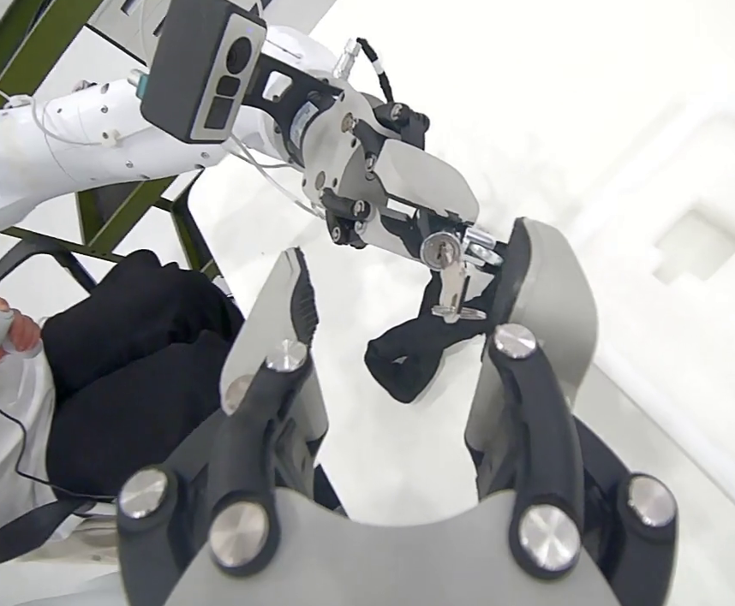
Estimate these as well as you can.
1. The surface at x=528, y=572 or the surface at x=358, y=135, farther from camera?
The surface at x=358, y=135.
2. From this vantage point, how far off is the white foam insert @ x=733, y=162?
232 mm.
3. What's the range from the camera to the surface at x=556, y=215?
327 mm.
4. What is the distance between the camera and the surface at x=23, y=511?
723 mm.
5. please estimate depth for the surface at x=172, y=406
725 mm.
6. Please report the distance between the lens and the surface at x=625, y=261.
264 mm.
7. Determine whether the surface at x=631, y=423 is positioned at a distance of less than 200 mm from the camera. (yes/no)
No.
8. Between the surface at x=528, y=572 and the white foam insert @ x=733, y=162, how far is it?
311 mm.
